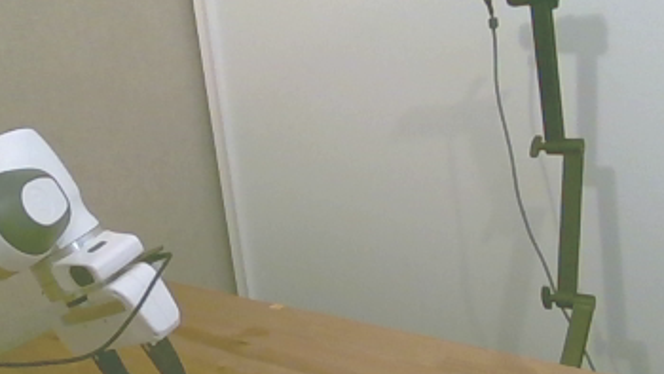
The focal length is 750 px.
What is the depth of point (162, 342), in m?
0.794
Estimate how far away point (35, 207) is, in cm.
70.1
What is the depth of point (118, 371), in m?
0.865
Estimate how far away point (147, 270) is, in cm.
76.8
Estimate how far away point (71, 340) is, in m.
0.877
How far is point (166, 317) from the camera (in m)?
0.760
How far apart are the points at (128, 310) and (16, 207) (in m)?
0.159
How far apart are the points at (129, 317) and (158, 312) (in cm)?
3.6
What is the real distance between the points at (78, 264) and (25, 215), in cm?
9.3
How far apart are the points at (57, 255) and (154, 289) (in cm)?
10.8
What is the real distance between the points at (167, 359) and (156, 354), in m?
0.017
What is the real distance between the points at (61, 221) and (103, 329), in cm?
15.4
